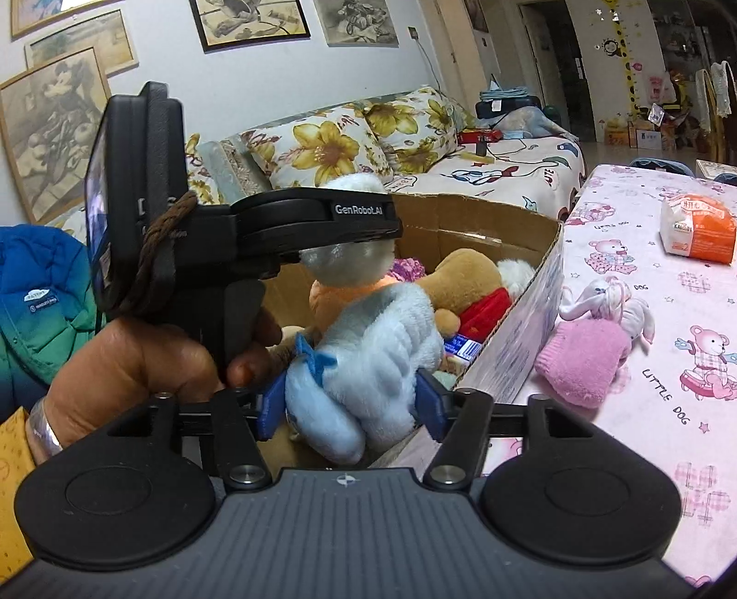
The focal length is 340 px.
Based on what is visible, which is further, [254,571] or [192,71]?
[192,71]

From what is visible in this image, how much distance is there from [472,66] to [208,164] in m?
2.328

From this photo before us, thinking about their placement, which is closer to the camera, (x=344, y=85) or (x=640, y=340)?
(x=640, y=340)

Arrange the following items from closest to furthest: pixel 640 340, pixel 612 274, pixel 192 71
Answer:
pixel 640 340 → pixel 612 274 → pixel 192 71

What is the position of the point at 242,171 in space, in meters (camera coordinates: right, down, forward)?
(-0.287, -0.326, 0.869)

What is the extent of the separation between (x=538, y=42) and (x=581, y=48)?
597 mm

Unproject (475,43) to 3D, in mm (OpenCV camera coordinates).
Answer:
(985, -1916, 2000)

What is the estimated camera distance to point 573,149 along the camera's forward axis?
1.137 metres

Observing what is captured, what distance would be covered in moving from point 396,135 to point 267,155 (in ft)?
1.691

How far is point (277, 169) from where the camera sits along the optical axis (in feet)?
2.687

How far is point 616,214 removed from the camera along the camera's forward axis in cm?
39.5

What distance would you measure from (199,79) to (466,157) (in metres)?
1.016

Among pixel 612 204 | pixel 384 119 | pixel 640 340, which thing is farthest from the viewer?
pixel 384 119

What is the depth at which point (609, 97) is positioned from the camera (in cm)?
229.1

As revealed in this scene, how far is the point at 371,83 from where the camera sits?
1.351m

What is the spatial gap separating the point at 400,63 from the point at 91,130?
4.734ft

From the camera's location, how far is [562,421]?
6.9cm

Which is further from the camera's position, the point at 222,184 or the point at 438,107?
the point at 438,107

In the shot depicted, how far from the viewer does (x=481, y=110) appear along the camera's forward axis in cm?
153.2

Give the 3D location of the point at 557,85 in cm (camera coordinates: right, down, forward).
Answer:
(250.8, -247.4, 298.7)

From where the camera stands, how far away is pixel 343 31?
118.1cm

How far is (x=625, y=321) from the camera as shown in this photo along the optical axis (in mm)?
204

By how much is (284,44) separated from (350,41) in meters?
0.368
